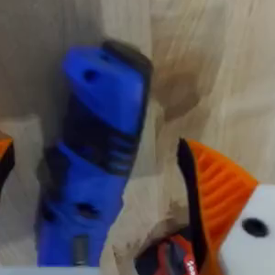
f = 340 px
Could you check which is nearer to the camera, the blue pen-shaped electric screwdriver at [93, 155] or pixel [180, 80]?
The blue pen-shaped electric screwdriver at [93, 155] sits closer.
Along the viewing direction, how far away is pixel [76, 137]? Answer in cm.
Roughly 16.2 centimeters from the viewpoint.
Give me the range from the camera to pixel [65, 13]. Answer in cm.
It's 15.2 centimeters away.
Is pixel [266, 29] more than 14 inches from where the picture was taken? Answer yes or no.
no
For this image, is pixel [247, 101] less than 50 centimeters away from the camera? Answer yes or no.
yes
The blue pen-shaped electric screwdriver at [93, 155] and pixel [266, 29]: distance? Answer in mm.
About 125 millimeters.
